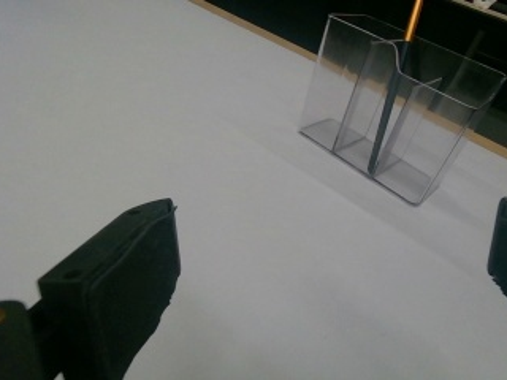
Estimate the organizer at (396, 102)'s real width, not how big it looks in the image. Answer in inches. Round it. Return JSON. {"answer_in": 5}
